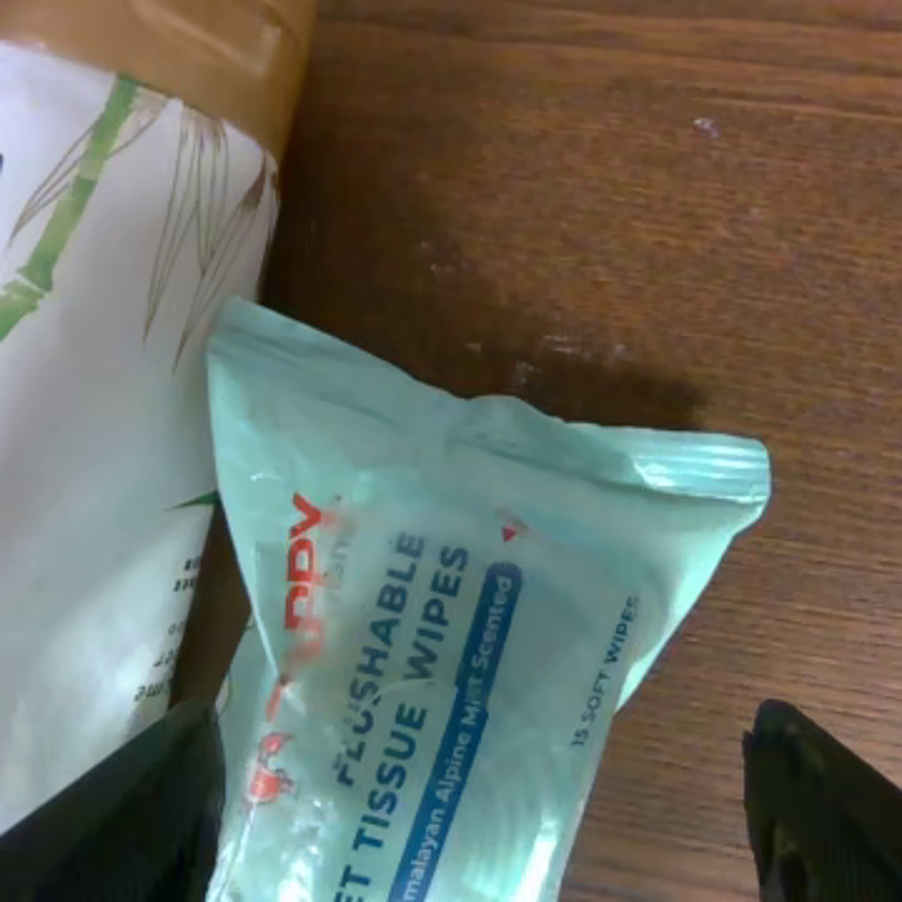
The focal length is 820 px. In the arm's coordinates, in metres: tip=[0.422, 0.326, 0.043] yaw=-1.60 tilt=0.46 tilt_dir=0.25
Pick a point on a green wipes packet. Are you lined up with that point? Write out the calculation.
Green wipes packet: pixel (484, 542)
Going straight down, the gripper lands at: (479, 729)
Error right in the picture ≈ -0.001 m
Error up in the picture ≈ 0.023 m
Picture right, in the arm's axes = (cos(yaw), sin(yaw)) = (cos(-1.60), sin(-1.60)) = (-0.029, -1.000)
Picture up, in the arm's axes = (-sin(yaw), cos(yaw)) = (1.000, -0.029)
Move = error right × picture right + error up × picture up = -0.001 × (-0.029, -1.000) + 0.023 × (1.000, -0.029) = (0.023, 0.000) m
Target = tip + move = (0.422, 0.326) + (0.023, 0.000) = (0.445, 0.326) m
Length of the move = √(0.023² + 0.000²) = 0.023 m
Lined up (within 0.02 m)? 0.023 ≥ 0.02, so no
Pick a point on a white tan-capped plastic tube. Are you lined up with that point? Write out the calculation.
White tan-capped plastic tube: pixel (93, 191)
Going straight down, the gripper lands at: (479, 729)
Error right in the picture ≈ -0.050 m
Error up in the picture ≈ 0.068 m
Picture right, in the arm's axes = (cos(yaw), sin(yaw)) = (cos(-1.60), sin(-1.60)) = (-0.029, -1.000)
Picture up, in the arm's axes = (-sin(yaw), cos(yaw)) = (1.000, -0.029)
Move = error right × picture right + error up × picture up = -0.050 × (-0.029, -1.000) + 0.068 × (1.000, -0.029) = (0.069, 0.048) m
Target = tip + move = (0.422, 0.326) + (0.069, 0.048) = (0.491, 0.374) m
Length of the move = √(0.069² + 0.048²) = 0.084 m
Lined up (within 0.02 m)? 0.084 ≥ 0.02, so no
